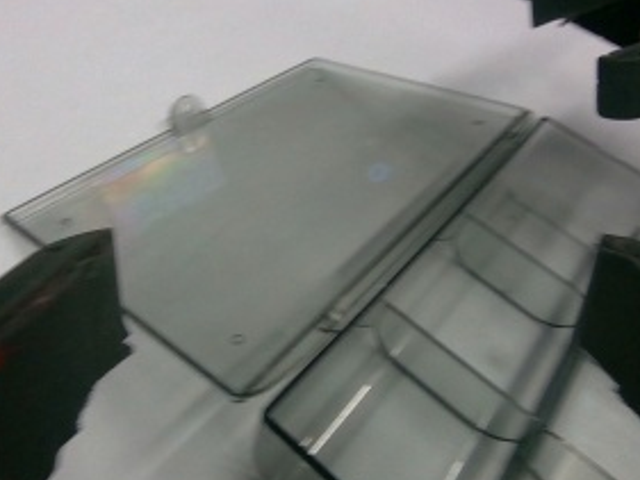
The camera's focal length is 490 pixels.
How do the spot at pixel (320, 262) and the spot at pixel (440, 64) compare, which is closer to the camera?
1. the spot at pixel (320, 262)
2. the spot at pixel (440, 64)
1
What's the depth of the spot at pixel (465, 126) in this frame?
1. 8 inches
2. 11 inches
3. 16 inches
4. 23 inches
2
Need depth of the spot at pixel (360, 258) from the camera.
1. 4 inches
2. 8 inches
2
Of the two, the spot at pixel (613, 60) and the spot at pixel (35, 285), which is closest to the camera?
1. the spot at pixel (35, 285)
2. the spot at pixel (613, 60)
1
